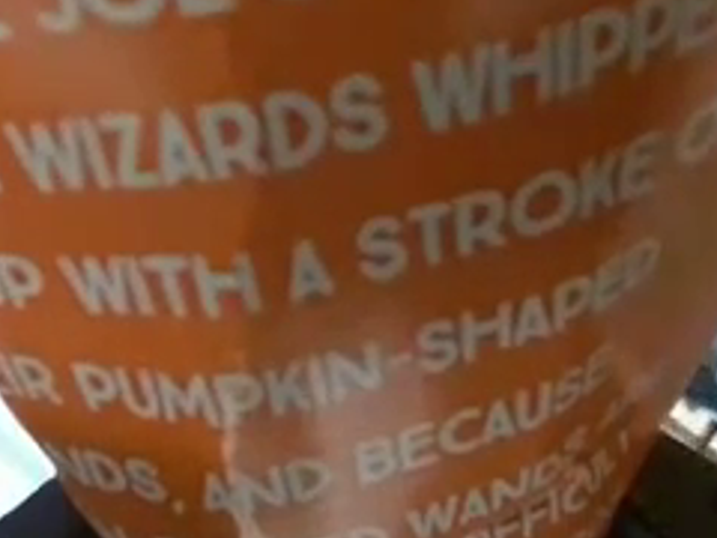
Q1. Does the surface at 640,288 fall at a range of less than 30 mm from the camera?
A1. no

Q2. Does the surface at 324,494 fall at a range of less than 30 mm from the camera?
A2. no

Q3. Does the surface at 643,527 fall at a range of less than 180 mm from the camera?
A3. yes

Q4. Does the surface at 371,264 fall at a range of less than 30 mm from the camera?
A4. no

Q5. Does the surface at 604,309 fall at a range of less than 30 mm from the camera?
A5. no

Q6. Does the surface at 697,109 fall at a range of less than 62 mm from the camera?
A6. yes

